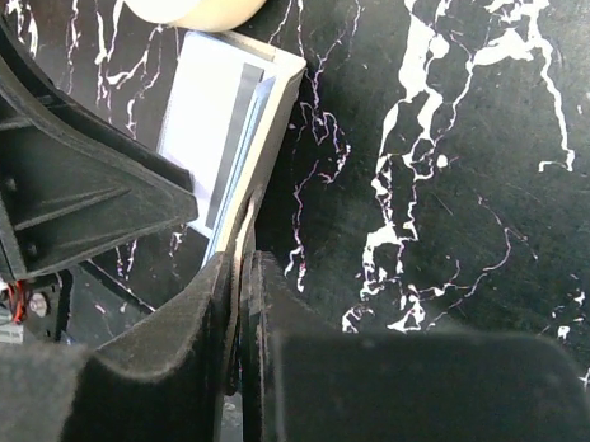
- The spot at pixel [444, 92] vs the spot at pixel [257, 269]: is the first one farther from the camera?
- yep
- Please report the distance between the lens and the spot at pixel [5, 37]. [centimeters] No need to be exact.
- 19 cm
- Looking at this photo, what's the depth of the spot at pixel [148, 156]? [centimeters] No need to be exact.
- 23 cm
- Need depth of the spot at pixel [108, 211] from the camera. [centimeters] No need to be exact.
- 21 cm
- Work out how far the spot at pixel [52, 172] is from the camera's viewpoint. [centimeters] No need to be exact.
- 19 cm
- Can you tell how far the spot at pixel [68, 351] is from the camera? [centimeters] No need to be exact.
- 3 cm
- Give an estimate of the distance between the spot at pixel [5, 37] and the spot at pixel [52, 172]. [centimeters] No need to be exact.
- 6 cm
